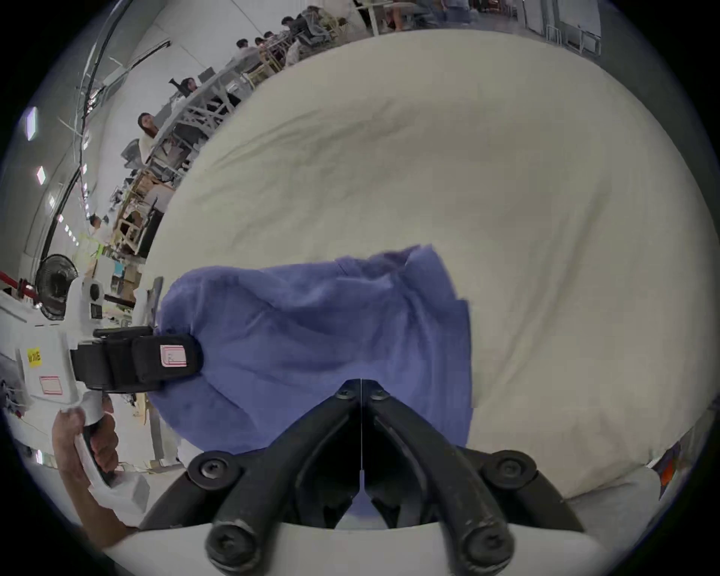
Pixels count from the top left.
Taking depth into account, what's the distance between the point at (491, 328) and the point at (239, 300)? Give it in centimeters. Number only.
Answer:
23.5
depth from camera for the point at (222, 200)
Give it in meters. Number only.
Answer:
0.351
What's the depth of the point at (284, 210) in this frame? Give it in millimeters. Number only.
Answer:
263
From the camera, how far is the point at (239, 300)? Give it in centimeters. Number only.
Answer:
20.0
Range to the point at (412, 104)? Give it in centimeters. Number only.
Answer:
24.6
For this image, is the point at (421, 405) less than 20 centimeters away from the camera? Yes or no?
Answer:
Yes.
